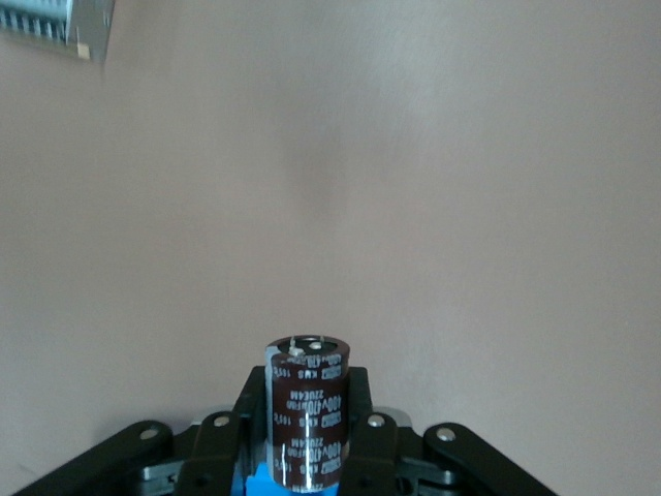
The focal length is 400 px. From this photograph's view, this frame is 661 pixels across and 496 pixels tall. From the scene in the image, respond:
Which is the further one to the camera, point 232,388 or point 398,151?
point 232,388

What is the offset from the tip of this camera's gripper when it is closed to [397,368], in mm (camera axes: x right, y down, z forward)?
(60, 29, 151)

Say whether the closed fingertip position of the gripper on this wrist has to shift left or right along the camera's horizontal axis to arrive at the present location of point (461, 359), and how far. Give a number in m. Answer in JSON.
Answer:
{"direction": "right", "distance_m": 0.109}

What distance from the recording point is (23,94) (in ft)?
1.055

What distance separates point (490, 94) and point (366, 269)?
0.501 ft

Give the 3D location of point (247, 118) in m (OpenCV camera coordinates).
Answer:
(-0.066, -0.102, 0.303)

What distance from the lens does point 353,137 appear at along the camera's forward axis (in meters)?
0.295

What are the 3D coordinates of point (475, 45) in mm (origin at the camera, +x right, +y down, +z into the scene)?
(99, -144, 276)

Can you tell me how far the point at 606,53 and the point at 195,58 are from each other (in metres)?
0.291

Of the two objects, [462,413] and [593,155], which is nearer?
[593,155]

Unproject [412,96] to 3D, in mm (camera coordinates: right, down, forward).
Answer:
(56, -112, 286)

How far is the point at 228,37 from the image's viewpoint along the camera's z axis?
0.971 ft

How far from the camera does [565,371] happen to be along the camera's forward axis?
11.81 inches

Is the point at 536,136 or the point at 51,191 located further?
the point at 51,191

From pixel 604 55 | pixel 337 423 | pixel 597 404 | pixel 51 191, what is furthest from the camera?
pixel 51 191

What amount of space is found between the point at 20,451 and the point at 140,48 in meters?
0.376

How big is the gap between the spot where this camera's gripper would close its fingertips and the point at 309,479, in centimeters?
3.9

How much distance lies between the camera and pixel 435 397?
0.315 metres

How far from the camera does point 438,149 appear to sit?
0.289 meters

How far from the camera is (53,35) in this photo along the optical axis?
0.976 ft

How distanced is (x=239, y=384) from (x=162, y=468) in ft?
0.780

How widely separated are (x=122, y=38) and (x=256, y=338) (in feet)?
0.840

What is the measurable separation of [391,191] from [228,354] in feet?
0.614

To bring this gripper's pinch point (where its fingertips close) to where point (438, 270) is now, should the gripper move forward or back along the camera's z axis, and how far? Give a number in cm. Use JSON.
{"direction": "forward", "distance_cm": 13.7}

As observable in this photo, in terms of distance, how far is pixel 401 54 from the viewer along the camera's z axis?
0.283 metres

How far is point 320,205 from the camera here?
305 mm

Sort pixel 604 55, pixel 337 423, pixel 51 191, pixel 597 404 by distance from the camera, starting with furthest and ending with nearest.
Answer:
pixel 51 191 → pixel 597 404 → pixel 604 55 → pixel 337 423
